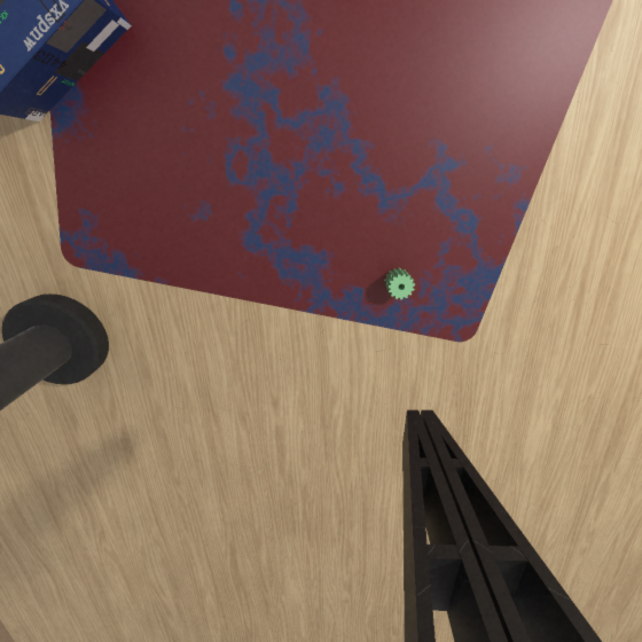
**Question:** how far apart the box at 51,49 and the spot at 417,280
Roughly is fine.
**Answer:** Around 0.31 metres

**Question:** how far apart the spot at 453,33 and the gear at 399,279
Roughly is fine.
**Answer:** Around 0.18 metres

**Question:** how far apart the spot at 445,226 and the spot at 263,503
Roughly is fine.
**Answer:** Around 0.38 metres

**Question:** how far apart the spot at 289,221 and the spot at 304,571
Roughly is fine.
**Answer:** Around 0.47 metres

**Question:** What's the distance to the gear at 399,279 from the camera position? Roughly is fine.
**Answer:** Around 0.30 metres

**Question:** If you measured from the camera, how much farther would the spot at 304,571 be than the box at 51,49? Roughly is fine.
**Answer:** Around 0.26 metres

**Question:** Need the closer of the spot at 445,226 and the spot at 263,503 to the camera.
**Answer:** The spot at 445,226

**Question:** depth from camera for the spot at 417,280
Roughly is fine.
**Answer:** Around 0.33 metres

